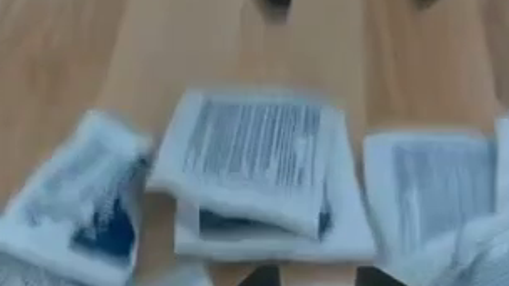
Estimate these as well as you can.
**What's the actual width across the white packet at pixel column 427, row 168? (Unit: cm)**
3.4cm

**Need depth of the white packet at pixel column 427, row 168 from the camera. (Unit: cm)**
15.6cm

